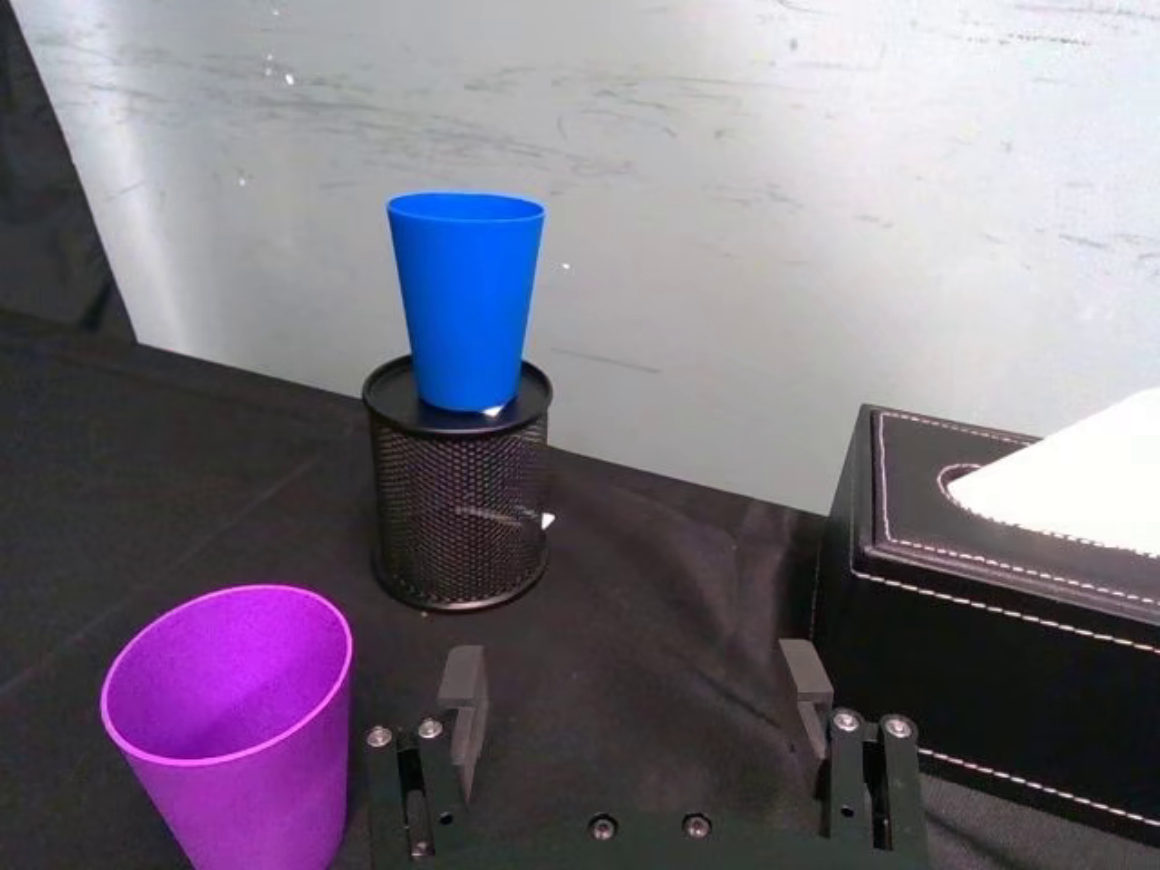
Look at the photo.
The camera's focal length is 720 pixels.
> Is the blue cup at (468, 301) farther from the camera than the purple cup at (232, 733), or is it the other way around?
the blue cup
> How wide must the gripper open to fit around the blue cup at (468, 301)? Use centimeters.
approximately 5.1 cm
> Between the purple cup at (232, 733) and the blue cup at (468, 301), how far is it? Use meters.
approximately 0.173 m
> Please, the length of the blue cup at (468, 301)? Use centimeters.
approximately 9.8 cm
